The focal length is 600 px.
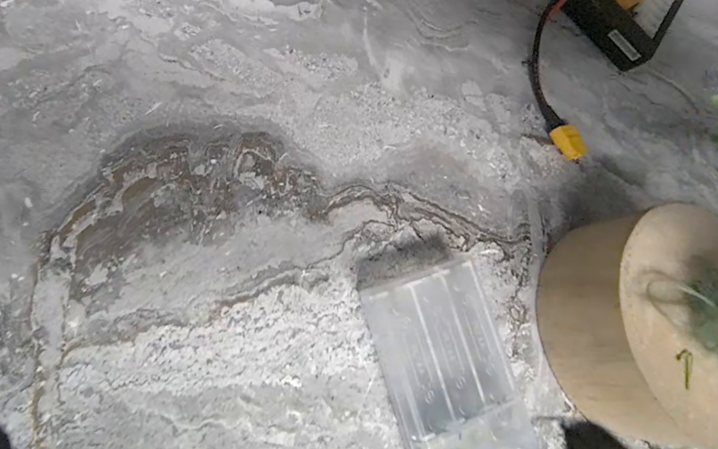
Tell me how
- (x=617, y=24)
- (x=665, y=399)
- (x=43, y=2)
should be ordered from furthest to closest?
1. (x=617, y=24)
2. (x=665, y=399)
3. (x=43, y=2)

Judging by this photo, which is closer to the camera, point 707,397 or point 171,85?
point 171,85

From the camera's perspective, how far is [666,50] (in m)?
0.385

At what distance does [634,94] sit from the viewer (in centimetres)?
36.6

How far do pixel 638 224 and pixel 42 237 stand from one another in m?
0.247

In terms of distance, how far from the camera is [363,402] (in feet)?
0.860

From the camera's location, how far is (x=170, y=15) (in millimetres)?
254

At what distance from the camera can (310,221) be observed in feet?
0.871

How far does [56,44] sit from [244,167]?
0.093 m

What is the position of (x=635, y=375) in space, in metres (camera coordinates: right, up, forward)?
(0.108, -0.053, 0.264)

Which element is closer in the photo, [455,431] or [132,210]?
[132,210]

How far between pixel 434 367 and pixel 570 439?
0.499 feet

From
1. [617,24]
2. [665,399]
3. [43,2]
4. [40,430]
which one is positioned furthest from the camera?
[617,24]

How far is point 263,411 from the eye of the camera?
24.3cm

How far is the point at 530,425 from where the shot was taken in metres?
0.271

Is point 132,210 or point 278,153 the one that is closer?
point 132,210

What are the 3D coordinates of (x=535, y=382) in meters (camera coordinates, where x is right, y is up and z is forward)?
(0.078, -0.065, 0.300)

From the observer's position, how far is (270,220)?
0.258 m

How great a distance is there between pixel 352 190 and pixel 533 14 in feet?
0.522

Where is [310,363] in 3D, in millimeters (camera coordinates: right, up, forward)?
(-22, -51, 255)

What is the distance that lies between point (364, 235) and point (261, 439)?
0.090 m

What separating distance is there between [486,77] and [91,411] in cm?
23.9

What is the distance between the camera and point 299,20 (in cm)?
28.1
